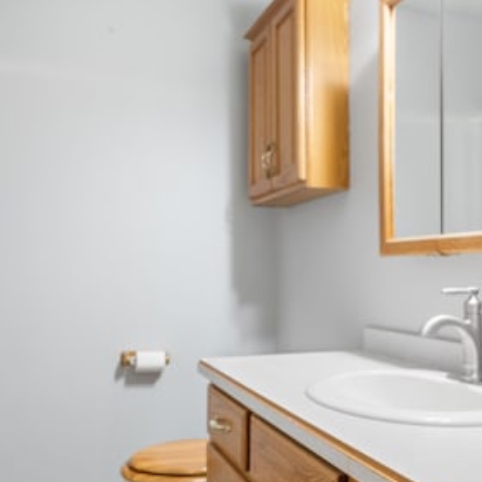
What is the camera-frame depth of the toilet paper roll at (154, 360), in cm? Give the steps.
Edges: (133, 362), (169, 362)
Physical span across the line of sight ≈ 15.0 cm
Span in the image = 169 - 133 = 36 px
Focal length ≈ 570 px
Depth = focal length · physical span / span in the image = 570 · 15.0 / 36 = 237.5 cm
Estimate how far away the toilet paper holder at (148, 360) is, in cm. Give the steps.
Edges: (119, 359), (170, 361)
Physical span across the line of sight ≈ 21.2 cm
Span in the image = √((170 - 119)² + (361 - 359)²) = 51 px
Depth = focal length · physical span / span in the image = 570 · 21.2 / 51 = 236.9 cm
